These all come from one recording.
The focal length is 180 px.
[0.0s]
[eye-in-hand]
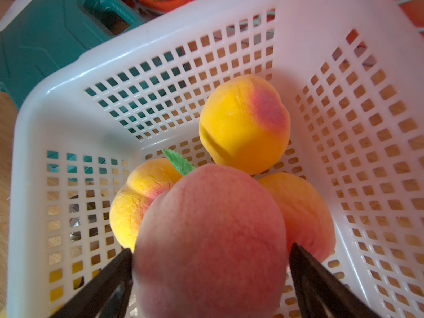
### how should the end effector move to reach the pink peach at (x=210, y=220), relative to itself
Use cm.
Left by 0.2cm / up by 3.0cm / back by 0.5cm.

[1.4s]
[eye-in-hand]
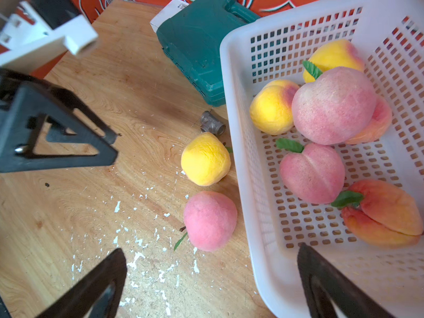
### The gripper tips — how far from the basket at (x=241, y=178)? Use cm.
11.2cm.

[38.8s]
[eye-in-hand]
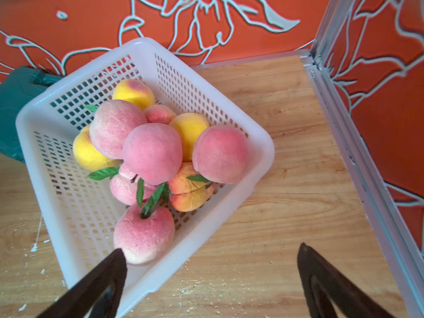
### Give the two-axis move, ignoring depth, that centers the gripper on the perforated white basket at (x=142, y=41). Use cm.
Left by 14.0cm / up by 11.9cm.

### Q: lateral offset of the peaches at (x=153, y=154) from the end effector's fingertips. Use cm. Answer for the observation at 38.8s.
Left by 7.0cm.

